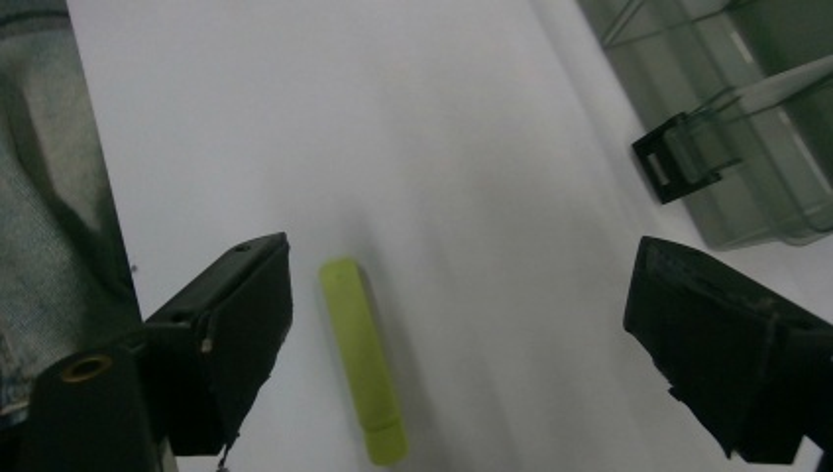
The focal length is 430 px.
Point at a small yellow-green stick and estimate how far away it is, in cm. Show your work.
Pixel: (364, 358)
Edge pixels: (344, 367), (384, 356)
Apparent span = sqrt((384 - 344)^2 + (367 - 356)^2) = 41 px
Physical span: about 1.4 cm
Distance from the camera = focal length * physical span / apparent span = 430 * 1.4 / 41 = 14.7 cm
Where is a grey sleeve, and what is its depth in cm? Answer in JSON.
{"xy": [38, 197], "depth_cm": 21.0}
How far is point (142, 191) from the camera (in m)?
0.157
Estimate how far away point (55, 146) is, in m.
0.226
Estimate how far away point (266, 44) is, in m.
0.172
